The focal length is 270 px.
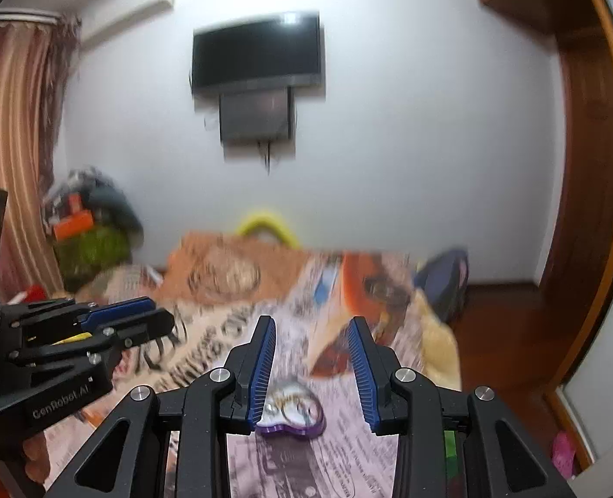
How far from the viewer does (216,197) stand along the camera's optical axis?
4.977ft

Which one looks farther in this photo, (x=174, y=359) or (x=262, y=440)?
(x=174, y=359)

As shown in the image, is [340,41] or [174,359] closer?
[174,359]

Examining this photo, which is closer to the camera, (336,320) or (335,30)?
(336,320)

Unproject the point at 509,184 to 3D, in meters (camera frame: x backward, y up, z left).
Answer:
(-1.341, 0.433, -1.316)

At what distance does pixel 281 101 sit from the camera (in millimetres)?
1234

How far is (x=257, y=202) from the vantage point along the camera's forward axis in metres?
1.515

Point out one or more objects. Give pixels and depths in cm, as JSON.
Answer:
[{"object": "heart-shaped jewelry box", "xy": [292, 410], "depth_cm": 32.1}, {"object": "bed", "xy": [352, 471], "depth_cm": 23.3}]

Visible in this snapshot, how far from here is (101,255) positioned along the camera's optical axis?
1330 mm

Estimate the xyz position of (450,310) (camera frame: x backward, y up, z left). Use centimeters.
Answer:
(-129.9, -33.1, -79.5)

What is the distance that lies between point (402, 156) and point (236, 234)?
106.7 centimetres

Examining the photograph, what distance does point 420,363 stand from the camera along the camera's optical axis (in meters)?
0.454

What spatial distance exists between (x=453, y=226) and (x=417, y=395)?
65.91 inches

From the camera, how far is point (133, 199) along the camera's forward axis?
5.040 ft

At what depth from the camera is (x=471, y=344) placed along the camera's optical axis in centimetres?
119.5

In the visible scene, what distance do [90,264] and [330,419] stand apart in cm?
156.7

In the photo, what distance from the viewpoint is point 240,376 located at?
0.080m

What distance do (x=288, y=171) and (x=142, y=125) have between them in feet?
3.379
